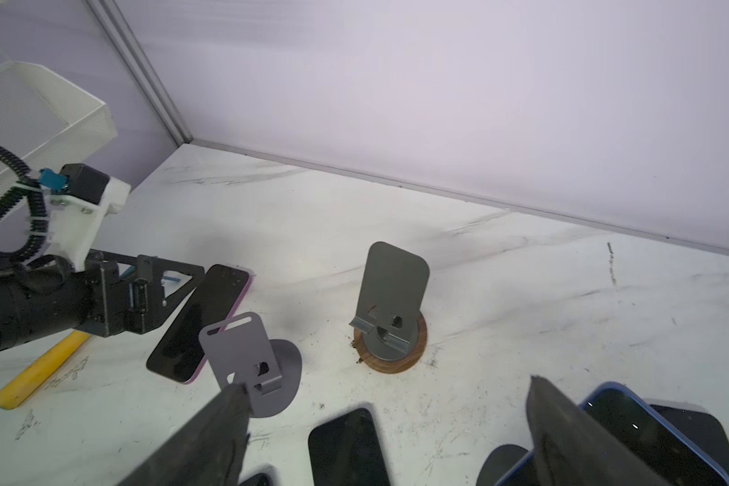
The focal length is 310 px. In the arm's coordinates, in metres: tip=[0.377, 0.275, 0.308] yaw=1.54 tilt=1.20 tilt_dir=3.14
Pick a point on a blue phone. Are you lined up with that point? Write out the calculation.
Blue phone: pixel (618, 409)
Going straight down, the gripper lands at: (405, 483)
Gap right in the picture: about 0.140 m
Gap up in the picture: about 0.023 m
Picture right, in the arm's axes = (cos(yaw), sin(yaw)) = (cos(1.54), sin(1.54)) = (0.031, 1.000)
Picture up, in the arm's axes = (-sin(yaw), cos(yaw)) = (-1.000, 0.031)
Move = gap right * picture right + gap up * picture up = 0.140 * (0.031, 1.000) + 0.023 * (-1.000, 0.031) = (-0.019, 0.141) m
Goal = tip + move = (0.377, 0.275) + (-0.019, 0.141) = (0.358, 0.416) m
Distance to move = sqrt((-0.019)^2 + 0.141^2) = 0.142 m
Lined up (within 0.02 m)? 0.142 >= 0.02, so no
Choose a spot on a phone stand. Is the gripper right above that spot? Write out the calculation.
Phone stand: pixel (390, 322)
Going straight down, the gripper lands at: (405, 483)
Gap right in the picture: about -0.010 m
Gap up in the picture: about 0.123 m
Picture right, in the arm's axes = (cos(yaw), sin(yaw)) = (cos(1.54), sin(1.54)) = (0.031, 1.000)
Picture up, in the arm's axes = (-sin(yaw), cos(yaw)) = (-1.000, 0.031)
Move = gap right * picture right + gap up * picture up = -0.010 * (0.031, 1.000) + 0.123 * (-1.000, 0.031) = (-0.123, -0.006) m
Goal = tip + move = (0.377, 0.275) + (-0.123, -0.006) = (0.254, 0.269) m
Distance to move = sqrt((-0.123)^2 + (-0.006)^2) = 0.123 m
Lined up (within 0.02 m)? 0.123 >= 0.02, so no
